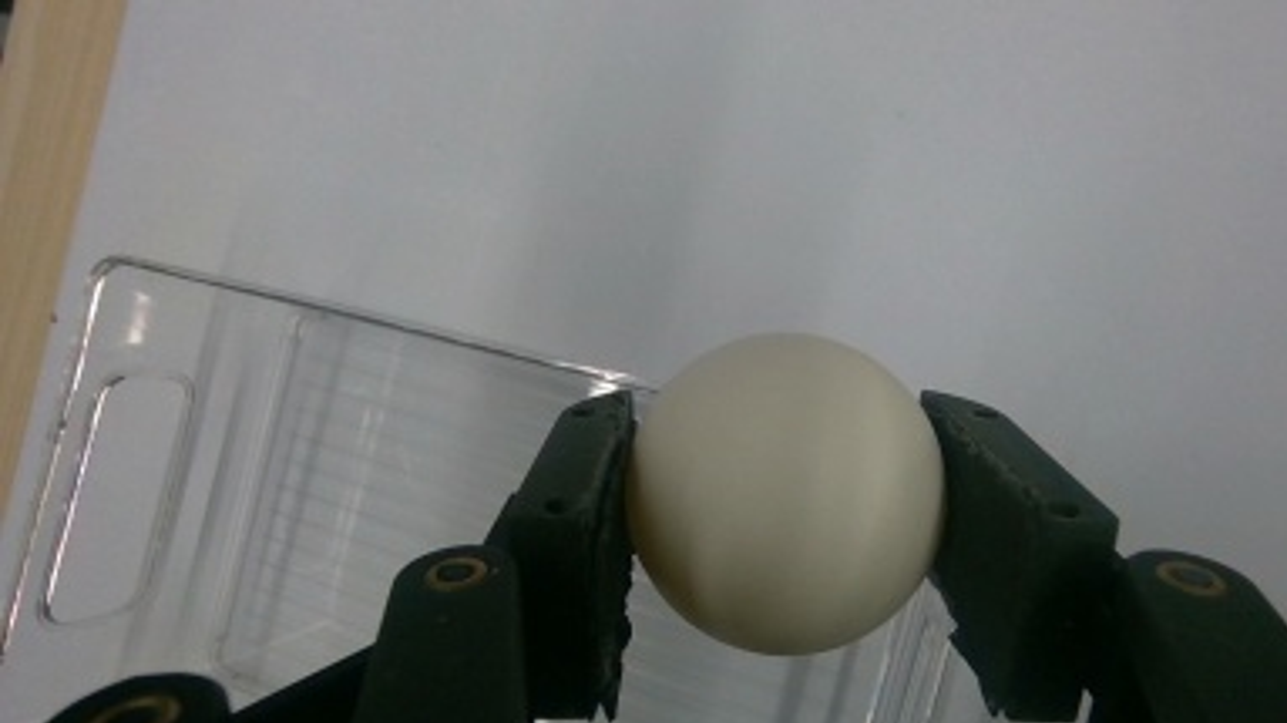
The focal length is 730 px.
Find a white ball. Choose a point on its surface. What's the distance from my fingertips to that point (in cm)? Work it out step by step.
Where the fingertips would meet: at (774, 452), depth ≈ 11.4 cm
White ball: at (787, 472), depth ≈ 8.3 cm
Ahead = object depth - fingertip depth = 8.3 - 11.4 = -3.1 cm
Right of the fingertips ≈ -0.1 cm
Down from the fingertips ≈ 0.0 cm
Straight-line distance = sqrt(ahead^2 + right^2 + down^2) = sqrt((-3.1)^2 + (-0.1)^2 + 0.0^2) = 3.1 cm
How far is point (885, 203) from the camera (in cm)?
24.2
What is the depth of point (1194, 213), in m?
0.222
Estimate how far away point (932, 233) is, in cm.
23.9
